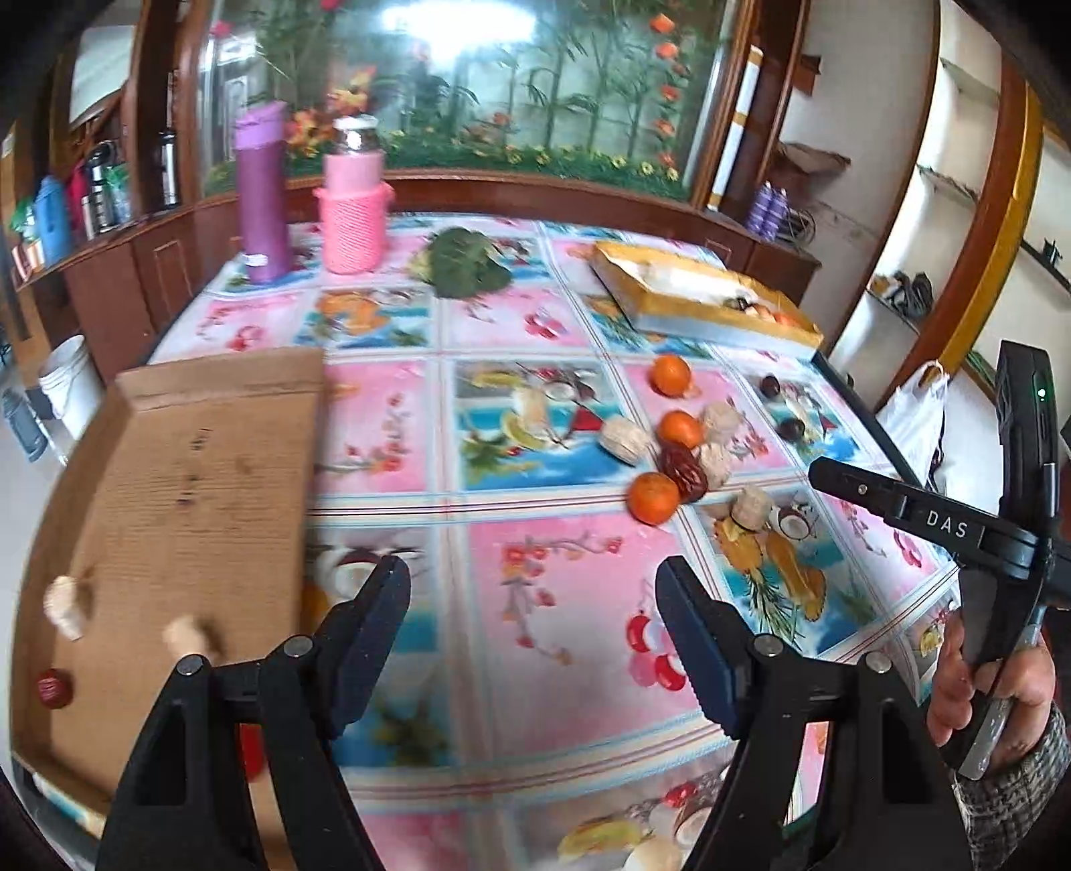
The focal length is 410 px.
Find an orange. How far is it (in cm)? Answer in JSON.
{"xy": [652, 497], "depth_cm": 22.7}
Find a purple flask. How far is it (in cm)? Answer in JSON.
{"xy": [269, 225], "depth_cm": 34.6}
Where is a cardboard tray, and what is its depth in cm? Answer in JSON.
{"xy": [180, 500], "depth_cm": 18.5}
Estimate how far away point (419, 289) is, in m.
0.406
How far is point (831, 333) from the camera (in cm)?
131.5
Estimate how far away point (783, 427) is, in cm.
32.3
